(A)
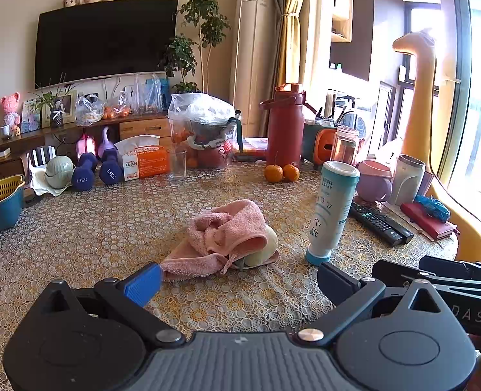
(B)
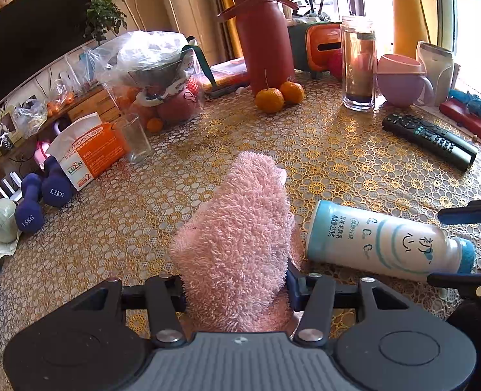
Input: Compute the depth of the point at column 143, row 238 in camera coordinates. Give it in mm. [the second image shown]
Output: About 271 mm.
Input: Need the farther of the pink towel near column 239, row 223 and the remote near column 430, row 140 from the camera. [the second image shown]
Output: Looks like the remote.
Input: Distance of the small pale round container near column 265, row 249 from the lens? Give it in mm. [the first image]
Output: That's 331 mm.
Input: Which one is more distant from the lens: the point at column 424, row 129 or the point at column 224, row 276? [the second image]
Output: The point at column 424, row 129 is farther.
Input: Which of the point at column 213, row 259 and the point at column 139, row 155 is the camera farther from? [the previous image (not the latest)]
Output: My answer is the point at column 139, row 155.
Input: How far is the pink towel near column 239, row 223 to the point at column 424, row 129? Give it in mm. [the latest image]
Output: ~369 mm
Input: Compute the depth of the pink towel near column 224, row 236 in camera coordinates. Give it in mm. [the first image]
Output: Estimated at 335 mm.
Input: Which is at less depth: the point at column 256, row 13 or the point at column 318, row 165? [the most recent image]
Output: That would be the point at column 318, row 165.
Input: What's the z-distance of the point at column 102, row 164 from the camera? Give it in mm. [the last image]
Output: Close to 398 mm.
